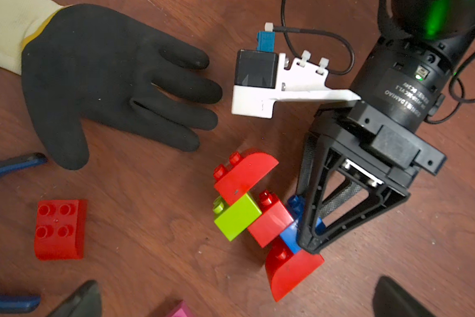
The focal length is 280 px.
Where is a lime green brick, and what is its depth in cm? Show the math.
Location: (236, 222)
Edge pixels: (216, 225), (251, 196)
Size in the image = √((251 − 216)² + (225 − 196)²) = 45 px
True size ≈ 3.4 cm
Distance = focal length × true size / size in the image = 280 × 3.4 / 45 = 21.2 cm
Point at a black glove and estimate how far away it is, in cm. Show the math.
Location: (107, 75)
Edge pixels: (50, 158), (116, 11)
Size in the image = √((116 − 50)² + (158 − 11)²) = 161 px
True size ≈ 14.7 cm
Distance = focal length × true size / size in the image = 280 × 14.7 / 161 = 25.6 cm
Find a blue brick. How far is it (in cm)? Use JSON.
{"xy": [291, 233], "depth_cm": 21.5}
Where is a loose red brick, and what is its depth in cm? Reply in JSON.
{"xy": [59, 227], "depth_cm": 22.8}
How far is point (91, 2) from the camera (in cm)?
29.5
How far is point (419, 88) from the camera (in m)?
0.176
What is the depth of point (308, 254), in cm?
21.4
